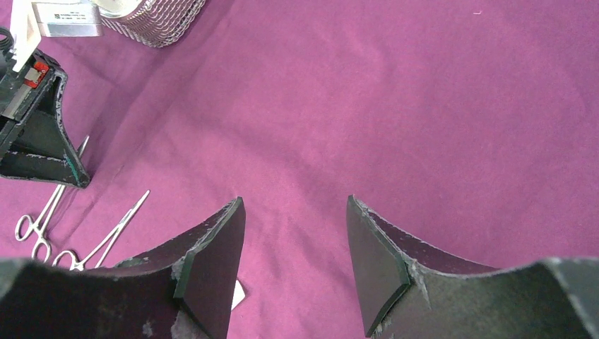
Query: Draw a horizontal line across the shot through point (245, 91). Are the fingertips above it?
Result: No.
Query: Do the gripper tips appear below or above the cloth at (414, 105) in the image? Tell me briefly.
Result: The gripper tips appear below the cloth at (414, 105) in the image.
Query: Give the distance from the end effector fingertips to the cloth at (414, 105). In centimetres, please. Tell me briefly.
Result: Distance from the fingertips to the cloth: 16.1 centimetres.
